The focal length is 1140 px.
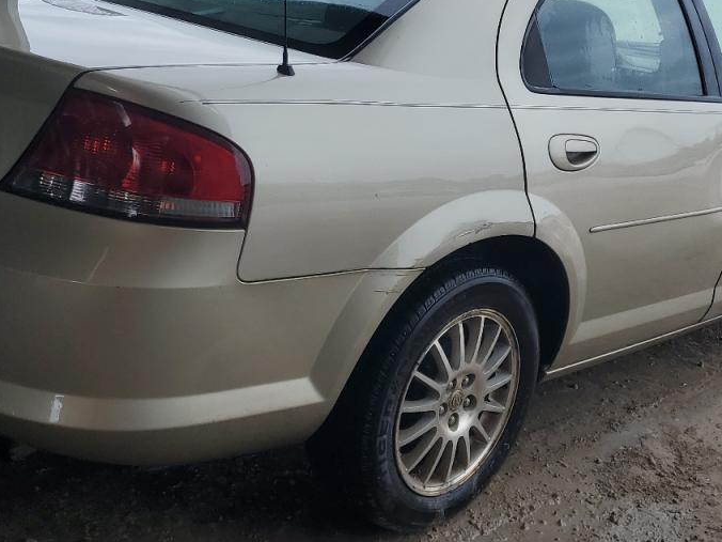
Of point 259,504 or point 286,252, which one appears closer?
point 286,252

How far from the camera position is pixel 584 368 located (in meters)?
3.35

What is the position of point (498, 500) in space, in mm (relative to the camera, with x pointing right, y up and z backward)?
(381, -637, -3203)

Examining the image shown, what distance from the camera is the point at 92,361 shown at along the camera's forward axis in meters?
2.16

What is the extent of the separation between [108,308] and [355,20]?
1.02 metres

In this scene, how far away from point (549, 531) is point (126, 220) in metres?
1.54

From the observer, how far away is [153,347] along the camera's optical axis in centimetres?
217

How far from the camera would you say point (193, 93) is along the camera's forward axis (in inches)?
85.4

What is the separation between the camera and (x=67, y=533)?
278 centimetres

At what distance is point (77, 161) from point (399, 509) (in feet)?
3.99

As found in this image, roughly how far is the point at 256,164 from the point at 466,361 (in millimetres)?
923

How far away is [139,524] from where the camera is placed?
2857mm

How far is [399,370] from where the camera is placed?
2633 millimetres

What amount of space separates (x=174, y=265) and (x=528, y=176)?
102cm

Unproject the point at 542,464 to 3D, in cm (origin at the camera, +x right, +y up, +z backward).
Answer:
(54, -58, -345)

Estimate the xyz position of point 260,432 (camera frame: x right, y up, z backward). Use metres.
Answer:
(-0.21, -0.34, -2.41)

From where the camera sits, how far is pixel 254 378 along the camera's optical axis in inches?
92.1

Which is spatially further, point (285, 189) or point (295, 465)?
point (295, 465)

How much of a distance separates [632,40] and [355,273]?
140 centimetres

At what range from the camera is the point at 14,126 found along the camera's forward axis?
2189 mm

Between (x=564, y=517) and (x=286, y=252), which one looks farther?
(x=564, y=517)
